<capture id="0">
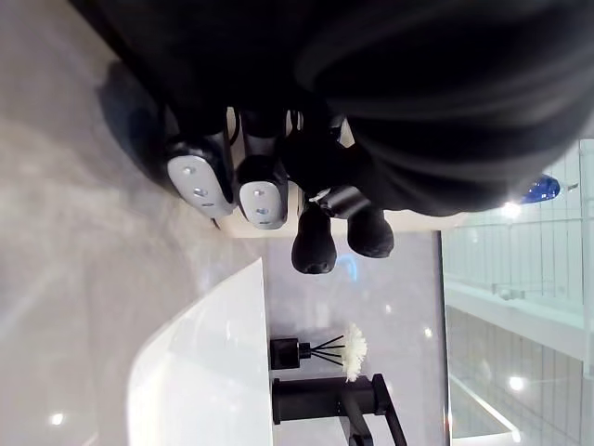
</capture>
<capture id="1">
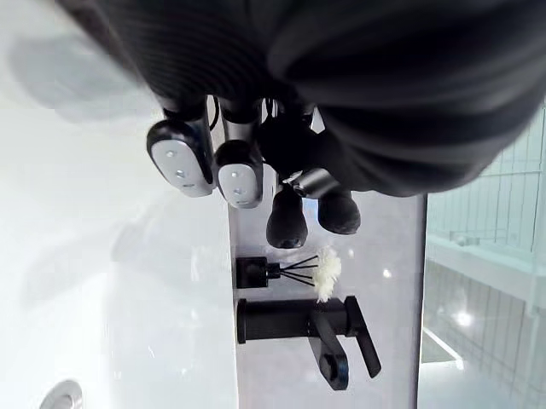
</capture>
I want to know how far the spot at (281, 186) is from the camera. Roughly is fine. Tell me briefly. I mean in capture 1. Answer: Estimated at 12 cm.
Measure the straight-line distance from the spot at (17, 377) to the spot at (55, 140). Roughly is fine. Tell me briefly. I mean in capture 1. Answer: ~15 cm
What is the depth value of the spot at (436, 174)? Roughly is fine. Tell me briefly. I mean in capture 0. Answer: Close to 6 cm.
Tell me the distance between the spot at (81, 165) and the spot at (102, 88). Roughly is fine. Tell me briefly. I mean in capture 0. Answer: Somewhere around 2 cm.
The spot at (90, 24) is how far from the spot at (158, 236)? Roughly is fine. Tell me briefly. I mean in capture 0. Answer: Looks like 6 cm.
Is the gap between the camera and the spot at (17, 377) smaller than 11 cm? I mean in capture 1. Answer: no
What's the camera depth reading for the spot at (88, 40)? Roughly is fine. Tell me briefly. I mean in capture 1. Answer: Its depth is about 18 cm.
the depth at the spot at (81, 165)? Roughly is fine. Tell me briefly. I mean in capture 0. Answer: I'd estimate 6 cm.
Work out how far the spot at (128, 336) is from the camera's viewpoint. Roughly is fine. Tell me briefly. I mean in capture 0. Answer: 8 cm or so.
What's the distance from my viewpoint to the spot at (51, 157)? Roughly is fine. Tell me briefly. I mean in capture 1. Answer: It's roughly 18 cm from the lens.
